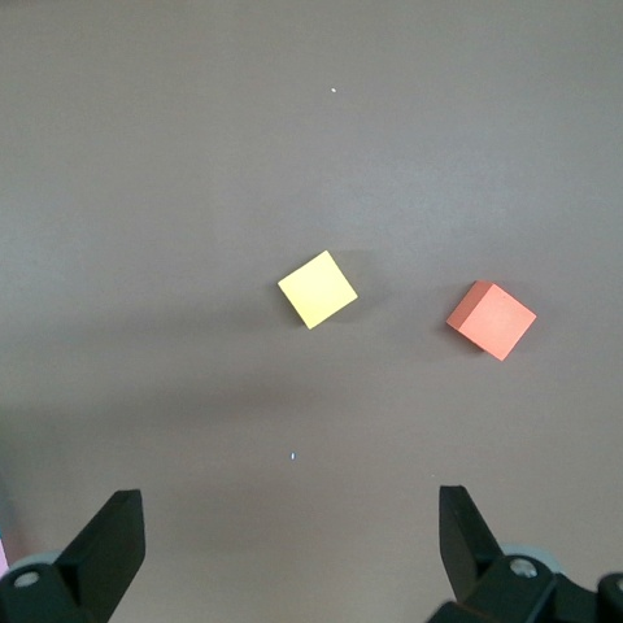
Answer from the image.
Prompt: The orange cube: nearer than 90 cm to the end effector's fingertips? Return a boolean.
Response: true

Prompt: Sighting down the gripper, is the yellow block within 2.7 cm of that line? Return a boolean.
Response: false

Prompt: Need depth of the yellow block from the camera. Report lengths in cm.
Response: about 53 cm

